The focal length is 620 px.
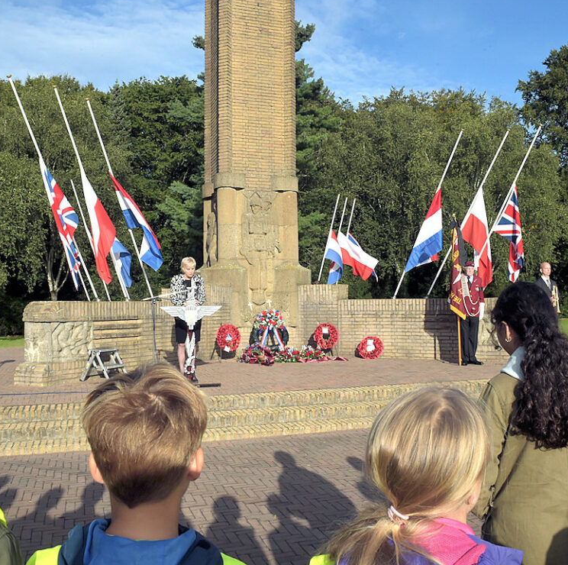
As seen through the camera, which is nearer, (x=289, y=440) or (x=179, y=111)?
(x=289, y=440)

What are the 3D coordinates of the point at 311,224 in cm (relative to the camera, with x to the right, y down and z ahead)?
(139, -296, 3165)

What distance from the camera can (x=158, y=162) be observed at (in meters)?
37.2

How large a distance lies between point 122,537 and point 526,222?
3176 centimetres

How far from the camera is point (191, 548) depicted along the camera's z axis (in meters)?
1.61

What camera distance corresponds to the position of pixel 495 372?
11548 mm

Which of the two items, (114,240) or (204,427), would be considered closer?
(204,427)

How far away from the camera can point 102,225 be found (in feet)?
38.8

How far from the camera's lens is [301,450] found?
6.75 m

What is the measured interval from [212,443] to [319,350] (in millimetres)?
7322

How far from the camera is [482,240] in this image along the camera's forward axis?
44.7 feet

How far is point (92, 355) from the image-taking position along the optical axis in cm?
1028

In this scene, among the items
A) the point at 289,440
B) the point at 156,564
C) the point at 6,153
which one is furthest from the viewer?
the point at 6,153

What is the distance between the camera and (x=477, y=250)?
13609 millimetres

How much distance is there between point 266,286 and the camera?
608 inches

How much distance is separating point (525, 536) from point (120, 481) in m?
1.56

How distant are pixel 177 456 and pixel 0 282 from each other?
26.2 meters

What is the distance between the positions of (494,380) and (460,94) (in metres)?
41.3

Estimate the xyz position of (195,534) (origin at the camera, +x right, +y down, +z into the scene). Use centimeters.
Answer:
(-24, 67, 165)

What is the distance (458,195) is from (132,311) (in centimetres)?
2182

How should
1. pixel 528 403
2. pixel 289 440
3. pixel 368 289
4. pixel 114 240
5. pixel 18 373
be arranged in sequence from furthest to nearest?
pixel 368 289 > pixel 114 240 > pixel 18 373 > pixel 289 440 > pixel 528 403

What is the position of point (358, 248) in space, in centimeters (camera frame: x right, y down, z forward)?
(202, -92, 1674)

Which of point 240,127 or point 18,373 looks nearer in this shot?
point 18,373
